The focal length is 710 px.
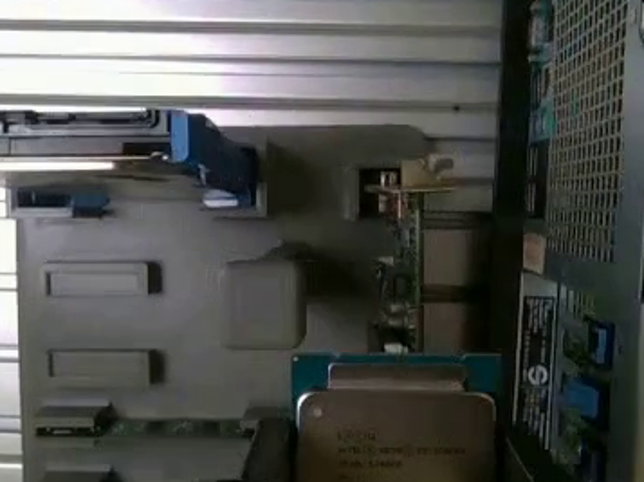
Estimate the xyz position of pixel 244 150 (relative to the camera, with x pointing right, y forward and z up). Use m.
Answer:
(-0.036, 0.327, 0.041)

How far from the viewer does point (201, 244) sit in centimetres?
37.4

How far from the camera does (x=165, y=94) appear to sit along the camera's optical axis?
38.1 centimetres

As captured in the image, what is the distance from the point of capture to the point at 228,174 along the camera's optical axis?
274mm

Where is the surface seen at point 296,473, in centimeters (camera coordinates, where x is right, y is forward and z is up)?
(-0.5, 13.6, -4.5)

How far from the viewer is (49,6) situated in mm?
381

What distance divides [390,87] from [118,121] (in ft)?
0.609

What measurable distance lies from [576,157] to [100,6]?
0.259m

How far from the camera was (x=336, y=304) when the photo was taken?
1.214 ft

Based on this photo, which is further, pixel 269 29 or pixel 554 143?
pixel 269 29

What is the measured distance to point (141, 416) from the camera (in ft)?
1.244

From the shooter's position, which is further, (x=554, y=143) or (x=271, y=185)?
(x=271, y=185)

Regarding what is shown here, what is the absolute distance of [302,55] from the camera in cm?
37.6

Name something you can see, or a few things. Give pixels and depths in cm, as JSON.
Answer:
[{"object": "cpu", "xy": [395, 472], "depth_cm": 13.3}]

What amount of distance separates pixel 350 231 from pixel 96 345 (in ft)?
0.480

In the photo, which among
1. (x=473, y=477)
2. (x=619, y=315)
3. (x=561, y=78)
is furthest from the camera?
(x=561, y=78)

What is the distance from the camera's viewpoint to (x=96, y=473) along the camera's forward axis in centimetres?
37.8

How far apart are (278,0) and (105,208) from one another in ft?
0.468
